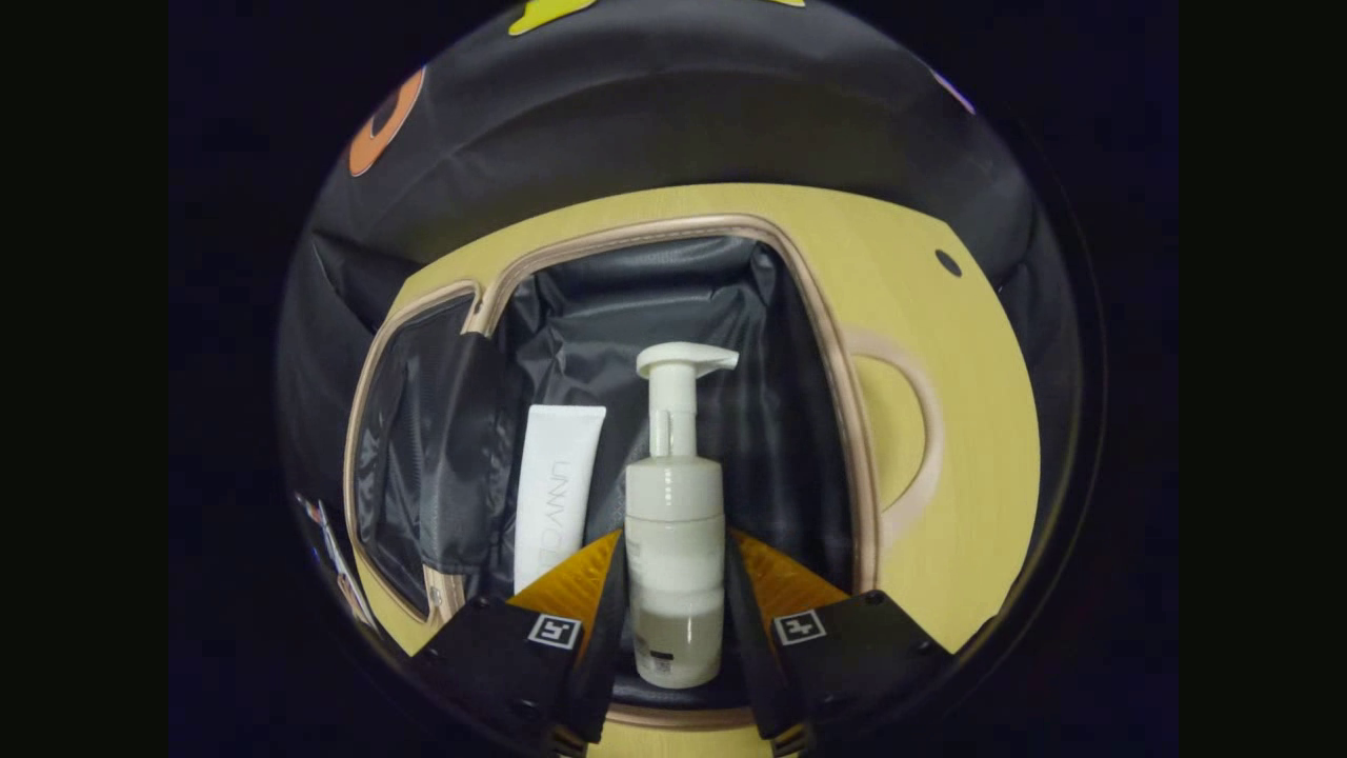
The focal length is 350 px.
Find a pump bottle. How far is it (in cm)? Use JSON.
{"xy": [675, 546], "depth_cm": 10.7}
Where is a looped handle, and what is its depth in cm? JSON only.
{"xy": [910, 442], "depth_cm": 24.2}
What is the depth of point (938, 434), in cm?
24.0
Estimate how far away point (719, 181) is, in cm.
42.7
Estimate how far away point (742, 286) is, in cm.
29.3
